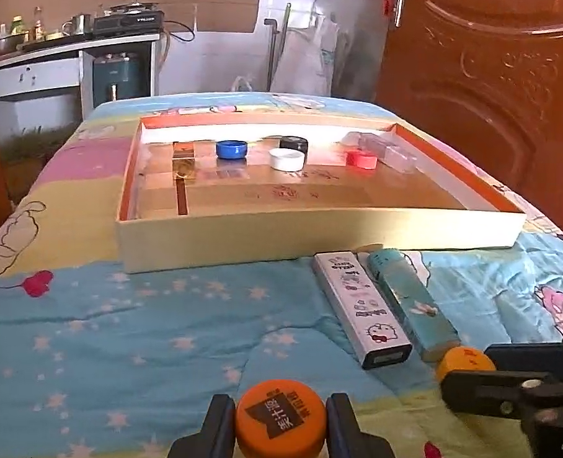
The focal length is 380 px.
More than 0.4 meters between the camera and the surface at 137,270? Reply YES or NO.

NO

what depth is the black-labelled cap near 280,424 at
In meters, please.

0.104

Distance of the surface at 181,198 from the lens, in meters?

0.269

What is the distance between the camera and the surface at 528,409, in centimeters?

9.5

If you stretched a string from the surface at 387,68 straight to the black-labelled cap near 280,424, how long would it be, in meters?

1.206

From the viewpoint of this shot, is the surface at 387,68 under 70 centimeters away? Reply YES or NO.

NO

